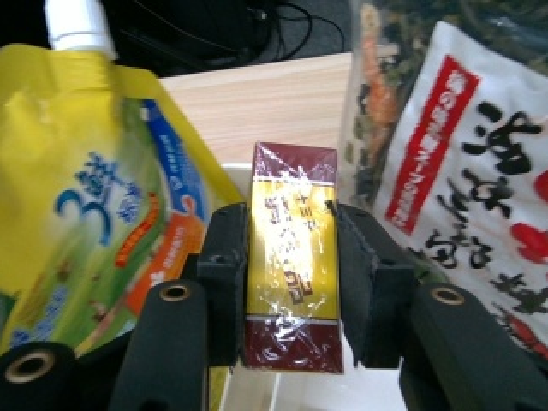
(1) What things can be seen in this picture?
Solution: There is a yellow pouch with a white cap, a small maroon and yellow box held by a black gripper, a clear and white food bag, a pale container, a wooden surface and some dark cables.
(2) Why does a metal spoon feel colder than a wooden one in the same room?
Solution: Metal conducts heat away from your hand faster than wood does.
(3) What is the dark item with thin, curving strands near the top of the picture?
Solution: Black cables
(4) Tell me the distance from the viewpoint to the yellow pouch seen at column 60, row 213.
Solution: 11.3 centimeters
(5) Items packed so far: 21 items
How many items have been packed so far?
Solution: 21 items have been packed so far.
(6) Depth of the point seen at column 488, row 172 from the viewer?
Solution: 11.4 centimeters
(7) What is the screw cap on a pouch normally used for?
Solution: It closes the spout so the contents don't spill and can be poured when needed.
